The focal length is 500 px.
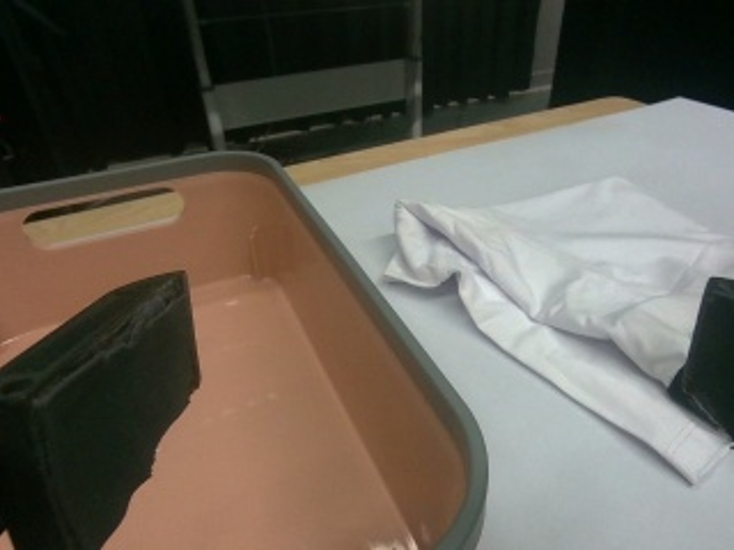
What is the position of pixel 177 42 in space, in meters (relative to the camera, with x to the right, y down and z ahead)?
(-0.711, -0.879, 1.912)

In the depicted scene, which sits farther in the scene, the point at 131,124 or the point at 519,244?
the point at 131,124

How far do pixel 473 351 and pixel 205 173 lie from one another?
0.627ft

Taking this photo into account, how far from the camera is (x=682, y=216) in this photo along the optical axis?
383mm

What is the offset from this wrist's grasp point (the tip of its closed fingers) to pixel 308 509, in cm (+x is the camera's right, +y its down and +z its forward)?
(-4.0, 9.2, 9.9)

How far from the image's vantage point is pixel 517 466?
8.70 inches

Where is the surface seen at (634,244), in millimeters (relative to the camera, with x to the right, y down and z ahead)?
(193, -22, 347)

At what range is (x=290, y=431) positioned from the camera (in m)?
0.244

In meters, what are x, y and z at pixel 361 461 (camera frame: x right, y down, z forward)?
(-0.002, 0.085, 0.228)

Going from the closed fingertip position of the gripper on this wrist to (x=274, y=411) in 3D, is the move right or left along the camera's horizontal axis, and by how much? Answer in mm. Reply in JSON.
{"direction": "left", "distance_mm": 63}

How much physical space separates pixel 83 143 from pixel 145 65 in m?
0.390

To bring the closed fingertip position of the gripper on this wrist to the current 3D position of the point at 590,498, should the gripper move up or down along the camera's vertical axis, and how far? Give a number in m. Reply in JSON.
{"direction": "down", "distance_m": 0.088}

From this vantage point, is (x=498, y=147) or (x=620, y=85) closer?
(x=498, y=147)

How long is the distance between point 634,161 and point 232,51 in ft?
5.497

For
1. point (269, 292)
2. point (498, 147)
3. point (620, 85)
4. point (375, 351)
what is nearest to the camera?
point (375, 351)

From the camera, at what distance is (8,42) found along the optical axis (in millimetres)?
1229

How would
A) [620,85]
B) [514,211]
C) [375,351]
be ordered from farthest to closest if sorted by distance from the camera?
[620,85]
[514,211]
[375,351]

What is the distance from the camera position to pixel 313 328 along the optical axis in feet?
0.912

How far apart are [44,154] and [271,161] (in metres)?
1.416

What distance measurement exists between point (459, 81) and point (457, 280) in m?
2.379

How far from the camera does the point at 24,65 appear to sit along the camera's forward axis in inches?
50.11

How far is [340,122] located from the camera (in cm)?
230.4

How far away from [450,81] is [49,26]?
5.643 ft

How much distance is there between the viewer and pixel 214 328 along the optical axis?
308 mm

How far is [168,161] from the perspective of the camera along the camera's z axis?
0.296 metres

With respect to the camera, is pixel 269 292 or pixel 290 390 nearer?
pixel 290 390

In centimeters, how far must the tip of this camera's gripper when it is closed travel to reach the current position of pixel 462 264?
21.5
